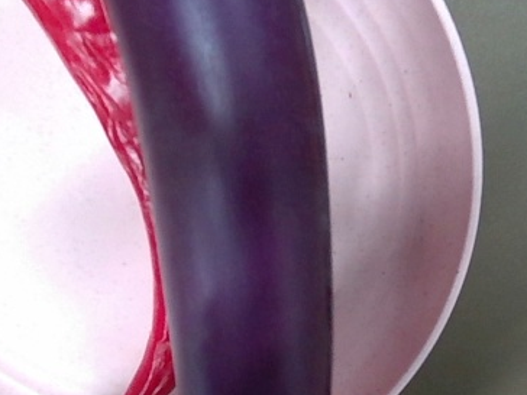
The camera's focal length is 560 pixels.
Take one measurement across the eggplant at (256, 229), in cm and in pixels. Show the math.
Real size ≈ 3.7 cm
Opposite edges: (160, 247), (329, 216)
Size in pixels = √((329 − 160)² + (247 − 216)²) = 172 px
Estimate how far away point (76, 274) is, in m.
0.180
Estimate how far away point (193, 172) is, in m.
0.108
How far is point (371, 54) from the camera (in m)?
0.165
